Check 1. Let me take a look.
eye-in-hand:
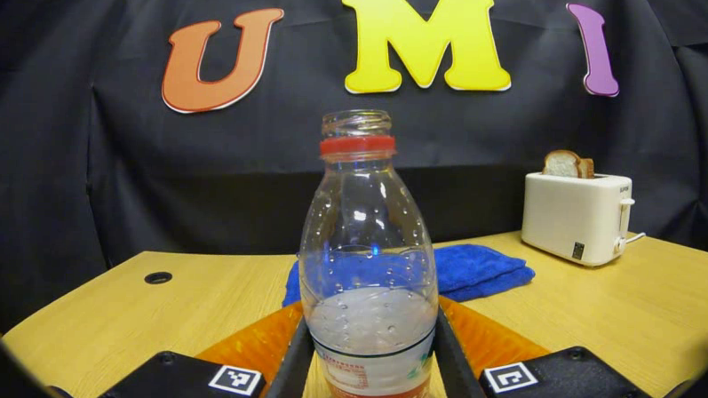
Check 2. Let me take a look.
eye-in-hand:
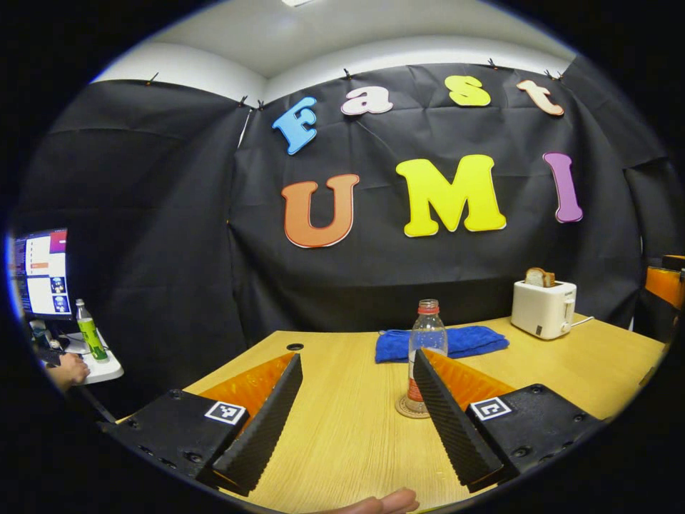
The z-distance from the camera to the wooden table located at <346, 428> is 24.3 centimeters.
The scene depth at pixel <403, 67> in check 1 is 46.9 centimeters.
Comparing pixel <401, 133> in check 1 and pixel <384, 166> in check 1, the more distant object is pixel <401, 133> in check 1.
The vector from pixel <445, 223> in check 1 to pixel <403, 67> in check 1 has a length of 34.6 centimeters.
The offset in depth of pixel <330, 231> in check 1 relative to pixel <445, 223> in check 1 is -42.2 centimeters.
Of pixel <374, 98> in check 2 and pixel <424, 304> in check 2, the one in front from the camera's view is pixel <424, 304> in check 2.
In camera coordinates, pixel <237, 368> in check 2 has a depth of 44.8 centimeters.
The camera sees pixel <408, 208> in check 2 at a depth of 65.9 centimeters.
